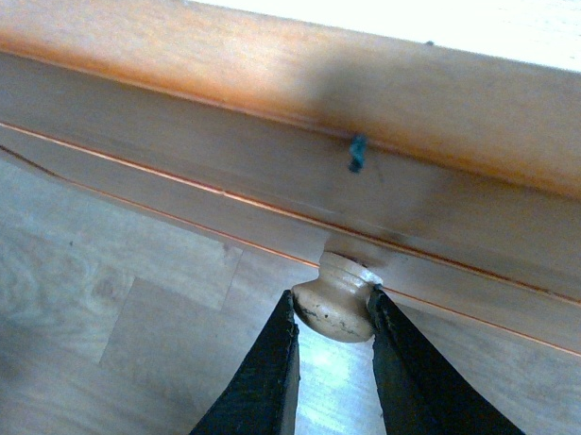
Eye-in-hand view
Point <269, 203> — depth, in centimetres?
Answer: 9.3 centimetres
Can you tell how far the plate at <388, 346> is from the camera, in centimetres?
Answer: The camera can't see the plate from here.
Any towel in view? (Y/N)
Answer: N
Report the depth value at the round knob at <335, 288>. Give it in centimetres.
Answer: 9.1 centimetres
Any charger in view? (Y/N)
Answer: N
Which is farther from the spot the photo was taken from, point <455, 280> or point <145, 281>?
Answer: point <145, 281>
